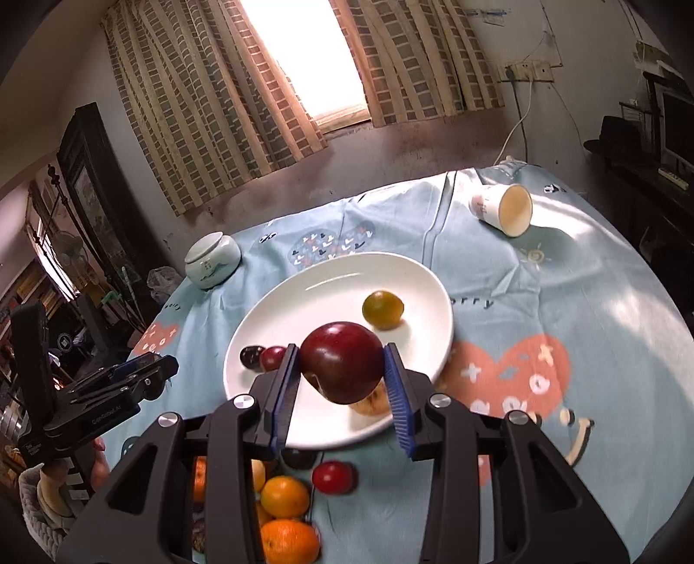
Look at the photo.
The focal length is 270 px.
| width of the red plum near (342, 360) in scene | 38 mm. |
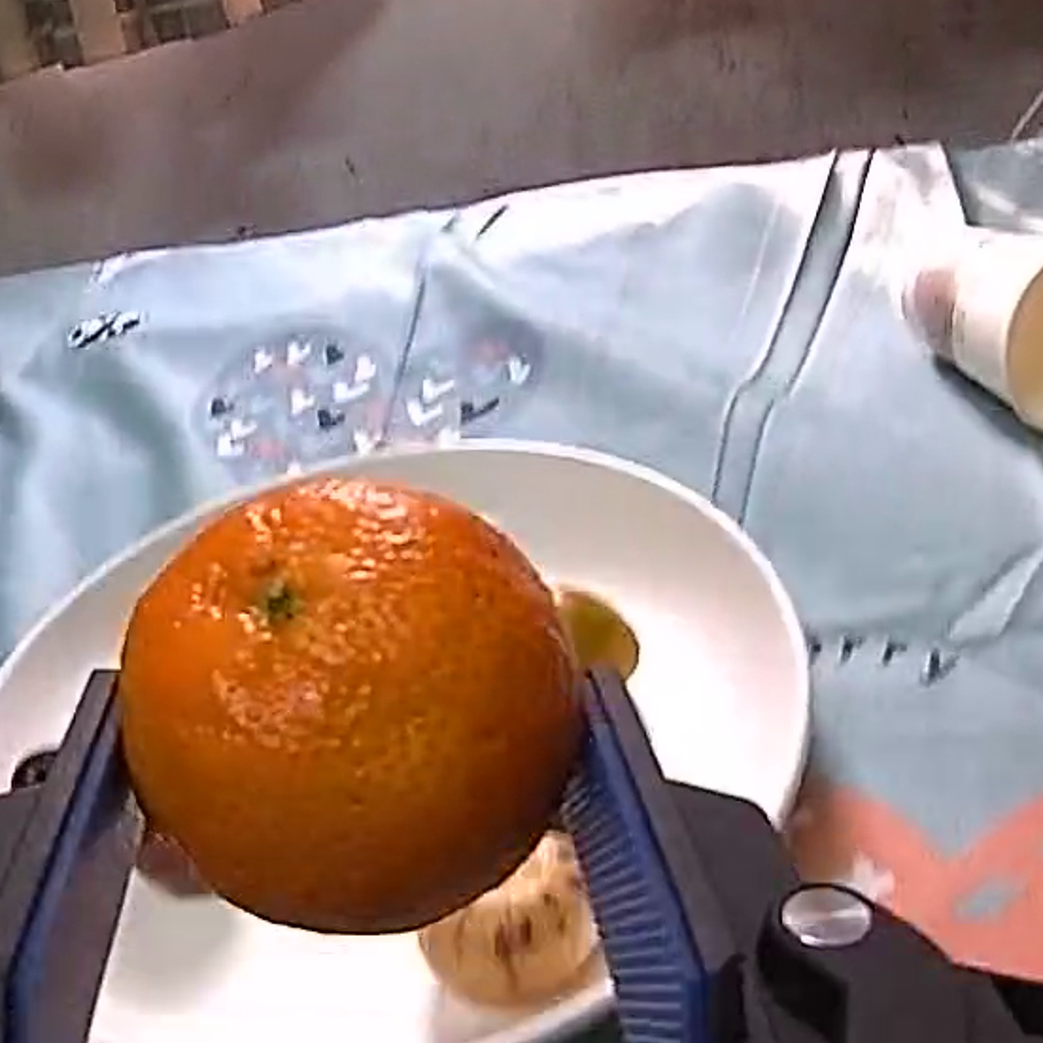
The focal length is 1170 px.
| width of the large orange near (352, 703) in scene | 42 mm. |
